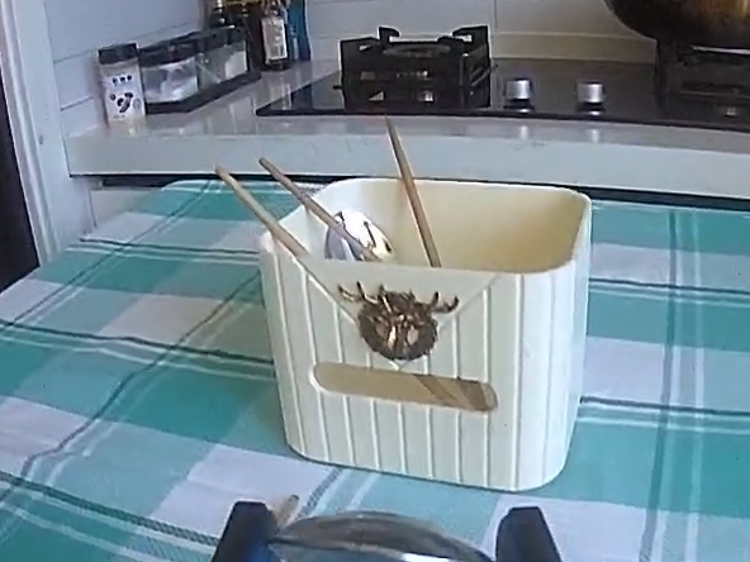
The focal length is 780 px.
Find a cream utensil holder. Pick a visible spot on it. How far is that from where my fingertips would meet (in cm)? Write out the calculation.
Where the fingertips would meet: pixel (390, 532), depth ≈ 12.9 cm
Cream utensil holder: pixel (484, 404), depth ≈ 37.6 cm
Ahead = object depth − fingertip depth = 37.6 − 12.9 = 24.7 cm
Right of the fingertips ≈ 4.8 cm
Down from the fingertips ≈ 0.6 cm
Total distance = √(ahead² + right² + down²) = √(24.7² + 4.8² + 0.6²) = 25.2 cm
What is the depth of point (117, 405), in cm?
49.5
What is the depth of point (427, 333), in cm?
36.5
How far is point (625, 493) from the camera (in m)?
0.39
